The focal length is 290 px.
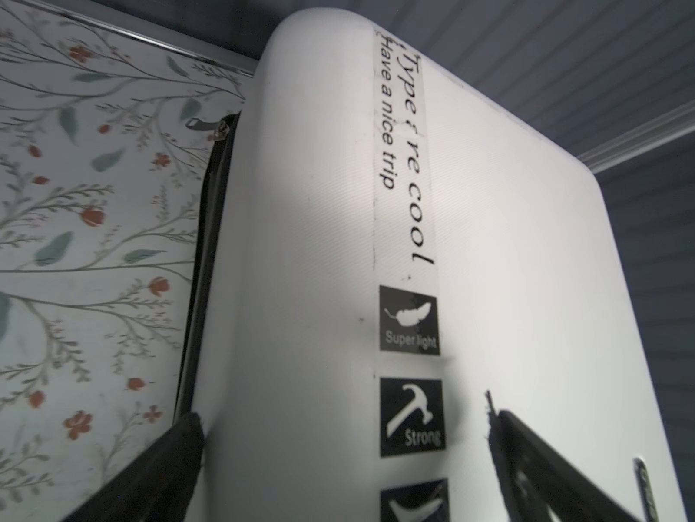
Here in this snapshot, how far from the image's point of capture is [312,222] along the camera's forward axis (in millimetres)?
102

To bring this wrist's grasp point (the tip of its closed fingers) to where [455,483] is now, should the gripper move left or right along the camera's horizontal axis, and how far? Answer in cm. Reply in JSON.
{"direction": "right", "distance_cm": 3.9}

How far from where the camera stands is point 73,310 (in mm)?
225

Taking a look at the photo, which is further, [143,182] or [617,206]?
[617,206]

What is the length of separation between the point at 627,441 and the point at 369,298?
181 mm

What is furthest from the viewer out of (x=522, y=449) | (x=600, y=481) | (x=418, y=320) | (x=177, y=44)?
(x=177, y=44)

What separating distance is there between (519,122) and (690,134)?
653 mm

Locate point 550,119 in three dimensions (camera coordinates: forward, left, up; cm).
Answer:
(54.5, -37.8, 24.6)

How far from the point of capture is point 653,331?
0.583 metres

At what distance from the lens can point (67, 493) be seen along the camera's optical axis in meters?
0.202

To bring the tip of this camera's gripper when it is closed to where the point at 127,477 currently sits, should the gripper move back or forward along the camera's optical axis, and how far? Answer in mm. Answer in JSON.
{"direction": "back", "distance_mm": 26}

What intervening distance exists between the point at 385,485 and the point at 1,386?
0.893ft

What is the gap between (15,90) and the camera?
239mm

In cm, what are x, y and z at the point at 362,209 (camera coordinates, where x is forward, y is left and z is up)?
(10.9, -0.5, 1.8)

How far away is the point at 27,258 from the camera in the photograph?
0.220 meters

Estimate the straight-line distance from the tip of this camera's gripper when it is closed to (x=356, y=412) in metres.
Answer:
0.009

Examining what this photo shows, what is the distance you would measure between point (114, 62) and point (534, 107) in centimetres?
60.0

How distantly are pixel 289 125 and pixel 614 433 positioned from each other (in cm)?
22.0

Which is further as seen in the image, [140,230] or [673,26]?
[673,26]

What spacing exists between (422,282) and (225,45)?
395mm

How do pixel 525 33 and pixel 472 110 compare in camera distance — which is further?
pixel 525 33

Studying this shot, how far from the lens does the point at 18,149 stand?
231 mm

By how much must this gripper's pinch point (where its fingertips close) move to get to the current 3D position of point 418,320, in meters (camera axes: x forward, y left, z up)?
(0.016, -0.028, 0.030)

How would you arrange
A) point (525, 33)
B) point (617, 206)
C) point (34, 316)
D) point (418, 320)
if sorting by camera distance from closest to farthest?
point (418, 320) → point (34, 316) → point (525, 33) → point (617, 206)

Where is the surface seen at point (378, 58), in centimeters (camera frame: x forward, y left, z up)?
(13.6, -1.4, 8.8)

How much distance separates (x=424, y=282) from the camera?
0.377 feet

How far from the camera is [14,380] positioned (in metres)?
0.202
